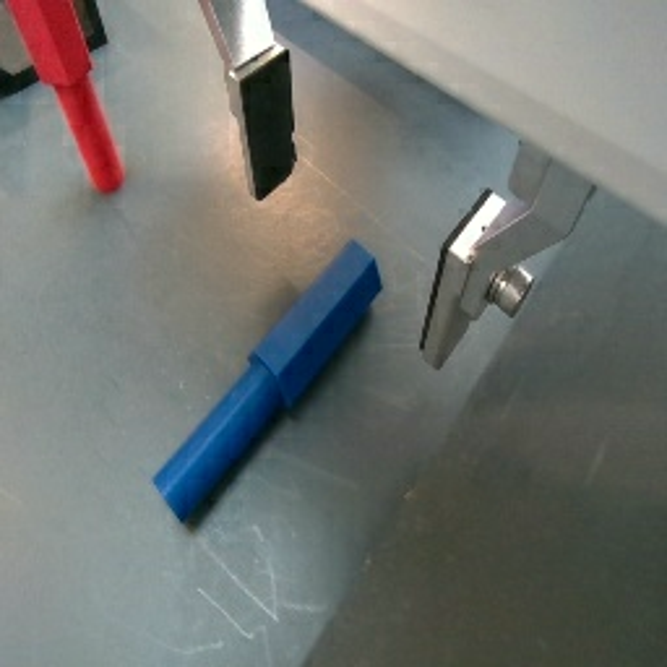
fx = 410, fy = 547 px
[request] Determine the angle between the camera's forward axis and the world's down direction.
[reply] 34°.
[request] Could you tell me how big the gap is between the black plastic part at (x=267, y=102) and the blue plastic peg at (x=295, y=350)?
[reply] 35 millimetres.
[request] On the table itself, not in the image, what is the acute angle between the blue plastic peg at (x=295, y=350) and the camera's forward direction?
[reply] 39°.
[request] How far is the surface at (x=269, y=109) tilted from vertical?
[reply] 6°.
